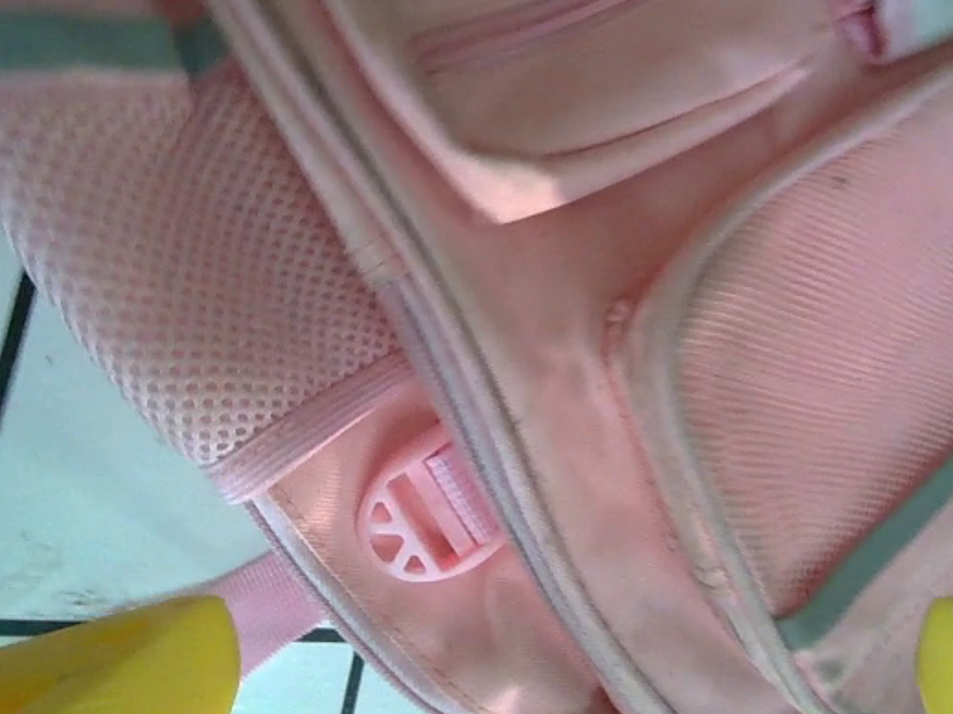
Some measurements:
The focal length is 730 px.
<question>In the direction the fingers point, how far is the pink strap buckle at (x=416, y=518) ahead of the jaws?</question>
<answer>3 in</answer>
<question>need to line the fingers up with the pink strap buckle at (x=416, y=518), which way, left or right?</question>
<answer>left</answer>
